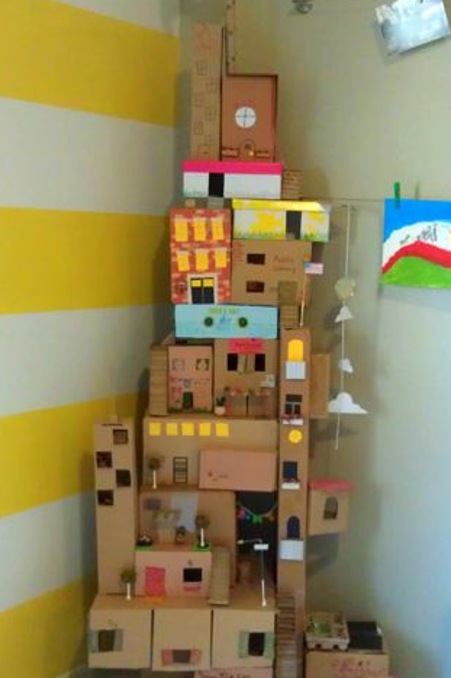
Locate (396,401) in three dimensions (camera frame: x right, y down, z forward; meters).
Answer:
(0.49, 0.18, 2.61)

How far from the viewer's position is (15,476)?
2404mm

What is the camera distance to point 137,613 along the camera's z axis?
2313 mm

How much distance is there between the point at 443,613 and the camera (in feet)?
8.51

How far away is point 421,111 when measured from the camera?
2491mm

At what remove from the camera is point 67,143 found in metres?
2.46

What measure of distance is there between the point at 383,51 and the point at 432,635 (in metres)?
1.66

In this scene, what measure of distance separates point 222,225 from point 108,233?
358mm

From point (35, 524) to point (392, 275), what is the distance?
1208 millimetres

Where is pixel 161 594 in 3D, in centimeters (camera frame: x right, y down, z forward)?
(-17, 68, 239)

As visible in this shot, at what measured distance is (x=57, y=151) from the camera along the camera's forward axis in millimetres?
2439

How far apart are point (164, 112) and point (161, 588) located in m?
1.41

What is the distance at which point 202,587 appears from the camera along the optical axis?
239 cm

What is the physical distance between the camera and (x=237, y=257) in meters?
2.50

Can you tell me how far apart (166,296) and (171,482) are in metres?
0.63

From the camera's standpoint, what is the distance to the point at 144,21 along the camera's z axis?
8.79ft

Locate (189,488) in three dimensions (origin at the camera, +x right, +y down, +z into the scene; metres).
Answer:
(-0.10, 0.41, 2.48)

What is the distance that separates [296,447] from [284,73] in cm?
109
